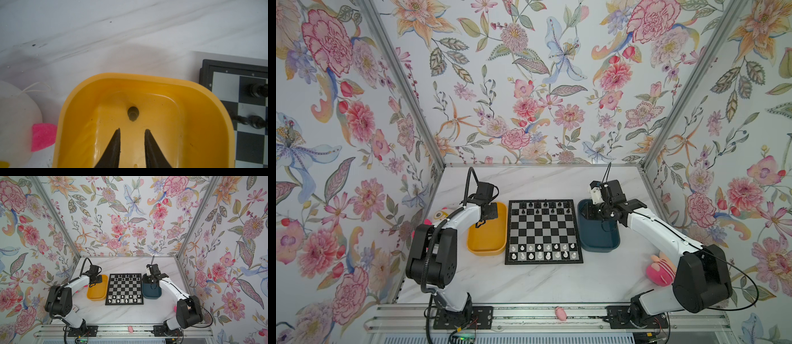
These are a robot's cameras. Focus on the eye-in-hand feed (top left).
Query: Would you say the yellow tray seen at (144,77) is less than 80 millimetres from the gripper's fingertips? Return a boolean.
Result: true
